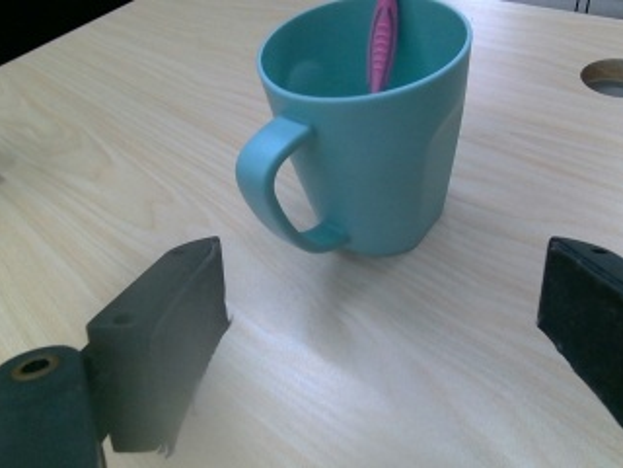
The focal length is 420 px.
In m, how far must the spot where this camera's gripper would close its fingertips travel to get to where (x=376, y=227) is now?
0.087

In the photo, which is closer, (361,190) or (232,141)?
(361,190)

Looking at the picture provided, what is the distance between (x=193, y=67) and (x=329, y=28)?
0.238 m

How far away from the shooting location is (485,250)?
212 millimetres

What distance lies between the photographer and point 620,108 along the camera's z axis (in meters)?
0.257

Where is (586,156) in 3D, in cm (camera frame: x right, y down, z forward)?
(16.4, -4.6, 23.7)

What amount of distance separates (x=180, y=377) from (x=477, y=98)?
0.286m

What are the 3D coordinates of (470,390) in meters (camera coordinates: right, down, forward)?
(0.066, 0.065, 0.171)

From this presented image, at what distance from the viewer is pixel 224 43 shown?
0.420 metres

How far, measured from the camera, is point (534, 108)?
0.898ft

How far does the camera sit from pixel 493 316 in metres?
0.189

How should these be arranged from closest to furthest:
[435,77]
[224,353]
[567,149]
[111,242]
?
[435,77] → [224,353] → [567,149] → [111,242]

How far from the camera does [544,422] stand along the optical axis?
15.8cm

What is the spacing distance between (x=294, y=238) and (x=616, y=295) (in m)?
0.122

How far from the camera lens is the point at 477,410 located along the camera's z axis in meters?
0.165

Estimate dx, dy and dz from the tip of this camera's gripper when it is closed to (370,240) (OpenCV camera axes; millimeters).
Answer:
(12, -3, 96)

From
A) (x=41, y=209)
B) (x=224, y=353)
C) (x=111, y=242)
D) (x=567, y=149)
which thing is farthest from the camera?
(x=41, y=209)

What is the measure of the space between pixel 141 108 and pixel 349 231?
0.253 meters

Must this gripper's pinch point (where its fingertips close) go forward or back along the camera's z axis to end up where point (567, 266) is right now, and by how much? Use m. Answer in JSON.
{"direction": "back", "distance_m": 0.030}

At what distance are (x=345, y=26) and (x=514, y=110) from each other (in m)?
0.144

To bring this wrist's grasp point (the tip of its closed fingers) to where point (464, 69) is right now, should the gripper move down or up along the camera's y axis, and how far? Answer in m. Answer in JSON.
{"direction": "up", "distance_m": 0.068}

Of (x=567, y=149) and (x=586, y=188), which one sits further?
(x=567, y=149)

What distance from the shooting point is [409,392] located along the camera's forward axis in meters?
0.176

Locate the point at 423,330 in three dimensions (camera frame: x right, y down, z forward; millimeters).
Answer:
(52, 45, 192)

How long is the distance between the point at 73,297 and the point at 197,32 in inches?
12.54

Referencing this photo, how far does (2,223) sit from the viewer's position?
1.006ft

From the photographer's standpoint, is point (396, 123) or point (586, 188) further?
point (586, 188)
